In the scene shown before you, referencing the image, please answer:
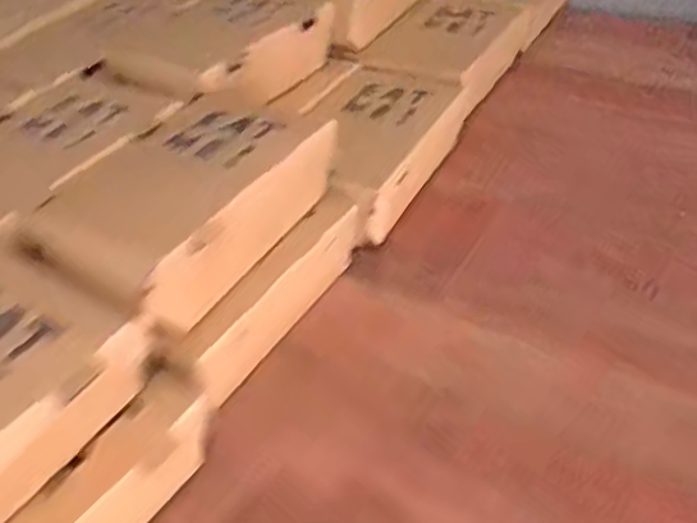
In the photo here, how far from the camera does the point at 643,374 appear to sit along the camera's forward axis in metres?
0.374

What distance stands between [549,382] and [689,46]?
403 mm

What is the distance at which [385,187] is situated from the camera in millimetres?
445

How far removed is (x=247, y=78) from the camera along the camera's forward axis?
485 mm

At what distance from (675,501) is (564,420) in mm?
60

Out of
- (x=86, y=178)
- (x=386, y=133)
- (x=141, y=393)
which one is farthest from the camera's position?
(x=386, y=133)

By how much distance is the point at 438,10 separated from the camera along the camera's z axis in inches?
24.89

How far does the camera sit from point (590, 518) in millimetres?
319

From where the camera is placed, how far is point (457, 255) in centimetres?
46.2

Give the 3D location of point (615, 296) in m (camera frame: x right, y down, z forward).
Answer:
(0.155, 0.020, 0.418)

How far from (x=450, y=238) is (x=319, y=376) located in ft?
0.461

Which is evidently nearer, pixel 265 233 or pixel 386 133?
pixel 265 233

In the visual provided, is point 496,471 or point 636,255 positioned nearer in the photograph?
point 496,471

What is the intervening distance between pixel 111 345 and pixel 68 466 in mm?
59

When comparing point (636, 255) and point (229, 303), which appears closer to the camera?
point (229, 303)

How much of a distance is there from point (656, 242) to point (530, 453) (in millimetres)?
183

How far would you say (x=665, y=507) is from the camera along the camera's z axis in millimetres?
320

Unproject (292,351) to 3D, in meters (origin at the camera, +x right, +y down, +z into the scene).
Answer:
(-0.032, 0.050, 0.406)

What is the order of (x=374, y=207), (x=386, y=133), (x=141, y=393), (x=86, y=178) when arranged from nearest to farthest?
(x=141, y=393) → (x=86, y=178) → (x=374, y=207) → (x=386, y=133)

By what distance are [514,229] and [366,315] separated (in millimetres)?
121

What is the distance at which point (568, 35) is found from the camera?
0.668m

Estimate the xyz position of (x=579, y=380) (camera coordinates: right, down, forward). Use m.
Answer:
(0.120, 0.062, 0.374)

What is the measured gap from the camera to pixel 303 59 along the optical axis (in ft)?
1.749
